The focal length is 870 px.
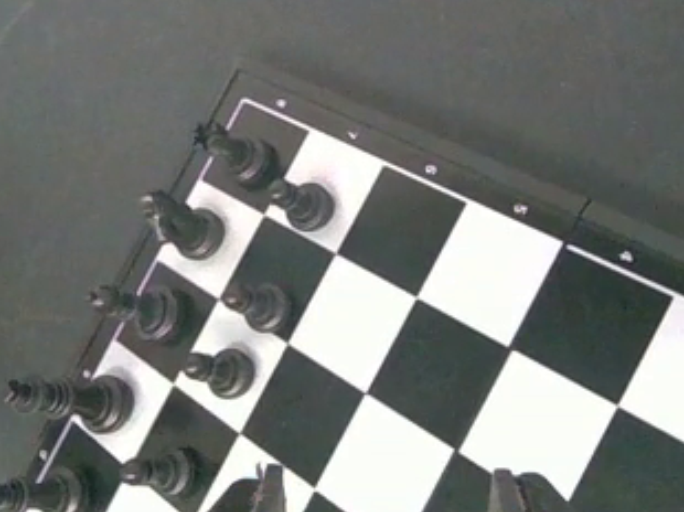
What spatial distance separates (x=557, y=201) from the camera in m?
0.241

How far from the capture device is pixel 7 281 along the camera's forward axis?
358mm

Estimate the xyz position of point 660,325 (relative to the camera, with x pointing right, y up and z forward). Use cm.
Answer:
(8.1, -1.8, 21.9)

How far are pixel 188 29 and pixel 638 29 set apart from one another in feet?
0.581

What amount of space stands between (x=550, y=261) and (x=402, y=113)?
0.263 feet

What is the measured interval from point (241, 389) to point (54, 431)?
81 millimetres

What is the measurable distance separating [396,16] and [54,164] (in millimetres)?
160

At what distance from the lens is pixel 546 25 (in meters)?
0.271

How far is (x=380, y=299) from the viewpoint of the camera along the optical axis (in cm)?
25.8

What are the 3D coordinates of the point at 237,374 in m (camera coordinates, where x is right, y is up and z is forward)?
(-0.032, -0.036, 0.267)

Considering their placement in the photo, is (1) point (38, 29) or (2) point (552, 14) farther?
(1) point (38, 29)

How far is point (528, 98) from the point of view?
0.268m

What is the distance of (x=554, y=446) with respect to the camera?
22.4 centimetres

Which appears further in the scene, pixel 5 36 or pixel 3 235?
pixel 5 36

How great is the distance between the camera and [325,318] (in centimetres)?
26.6

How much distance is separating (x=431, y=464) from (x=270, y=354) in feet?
0.207

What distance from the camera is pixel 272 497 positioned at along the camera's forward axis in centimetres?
8.8

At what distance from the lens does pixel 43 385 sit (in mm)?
265

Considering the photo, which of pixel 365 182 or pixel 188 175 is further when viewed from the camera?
pixel 188 175

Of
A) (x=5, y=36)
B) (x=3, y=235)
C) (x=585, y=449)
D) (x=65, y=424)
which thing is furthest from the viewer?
(x=5, y=36)

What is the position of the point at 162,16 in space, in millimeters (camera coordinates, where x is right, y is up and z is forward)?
(-74, 99, 354)

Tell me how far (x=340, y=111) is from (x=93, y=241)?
0.395 feet

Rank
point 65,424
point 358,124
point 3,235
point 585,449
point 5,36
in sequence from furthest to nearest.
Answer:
point 5,36
point 3,235
point 65,424
point 358,124
point 585,449
